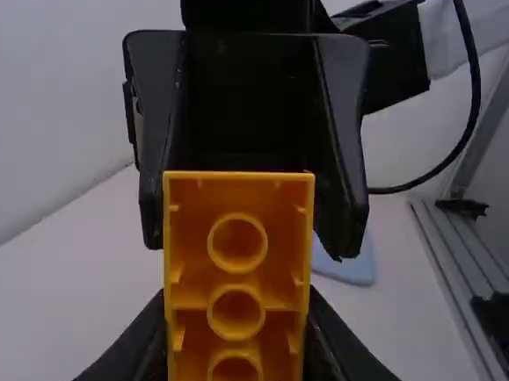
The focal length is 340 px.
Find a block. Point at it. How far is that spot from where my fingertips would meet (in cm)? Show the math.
Where the fingertips would meet: at (237, 304), depth ≈ 9.5 cm
Block: at (240, 277), depth ≈ 7.5 cm
Forward = object depth - fingertip depth = 7.5 - 9.5 = -2.0 cm
Right of the fingertips ≈ 0.1 cm
Down from the fingertips ≈ -1.3 cm
Straight-line distance = √(forward² + right² + down²) = √((-2.0)² + 0.1² + (-1.3)²) = 2.4 cm
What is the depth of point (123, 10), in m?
0.68
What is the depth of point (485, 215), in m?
0.82
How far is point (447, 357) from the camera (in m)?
0.45
